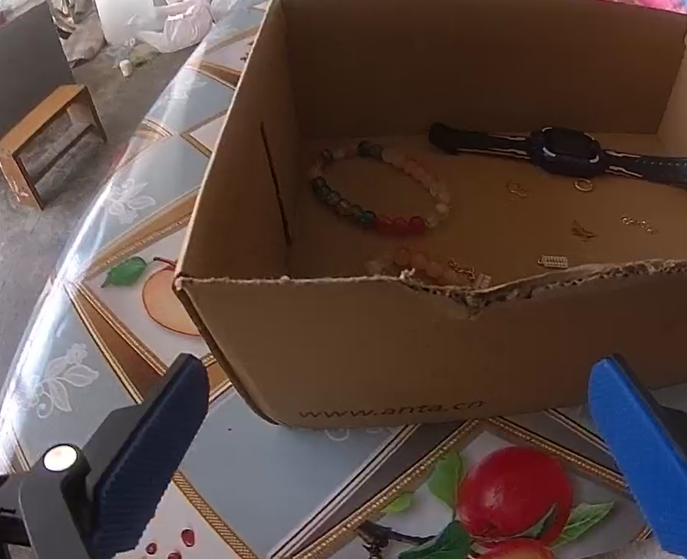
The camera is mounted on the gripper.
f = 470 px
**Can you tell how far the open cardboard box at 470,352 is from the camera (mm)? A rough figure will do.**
145 mm.

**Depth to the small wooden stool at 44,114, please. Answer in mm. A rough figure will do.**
990 mm.

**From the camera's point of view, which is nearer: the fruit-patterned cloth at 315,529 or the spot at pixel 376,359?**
The spot at pixel 376,359.

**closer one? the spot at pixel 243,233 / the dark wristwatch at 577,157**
The spot at pixel 243,233.

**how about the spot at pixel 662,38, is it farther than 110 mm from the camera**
Yes.

